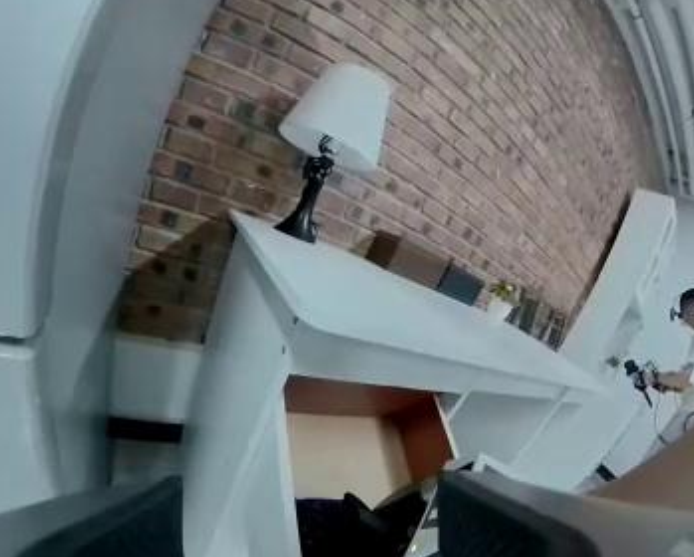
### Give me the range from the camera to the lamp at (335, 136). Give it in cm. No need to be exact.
53 cm

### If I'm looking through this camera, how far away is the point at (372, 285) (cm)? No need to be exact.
47 cm

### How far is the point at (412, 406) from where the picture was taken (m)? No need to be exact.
0.48 m

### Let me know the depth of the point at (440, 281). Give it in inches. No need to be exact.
36 in

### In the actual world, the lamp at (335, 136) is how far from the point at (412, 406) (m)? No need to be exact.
0.50 m

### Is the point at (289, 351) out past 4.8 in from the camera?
yep

